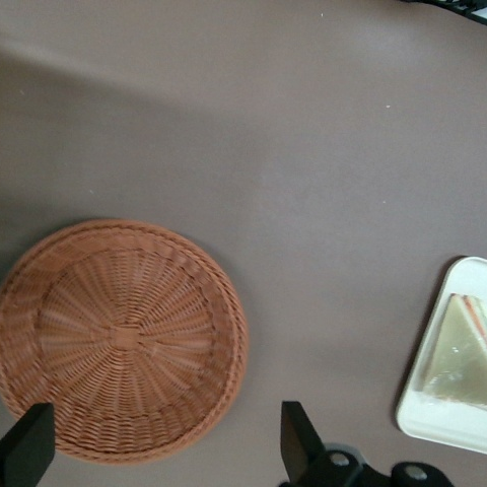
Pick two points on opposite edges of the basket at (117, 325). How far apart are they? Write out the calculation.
Physical size ≈ 29.5 cm
Edge pixels: (17, 261), (218, 419)
Size in the image = sqrt((218 - 17)^2 + (419 - 261)^2) = 256 px
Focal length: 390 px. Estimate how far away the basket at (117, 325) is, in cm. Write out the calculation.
Distance = focal length * physical size / size in the image = 390 * 29.5 / 256 = 44.9 cm
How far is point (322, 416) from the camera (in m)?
0.54
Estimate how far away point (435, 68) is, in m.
0.50
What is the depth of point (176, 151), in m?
0.48
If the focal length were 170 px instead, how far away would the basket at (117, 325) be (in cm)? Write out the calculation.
Distance = focal length * physical size / size in the image = 170 * 29.5 / 256 = 19.6 cm
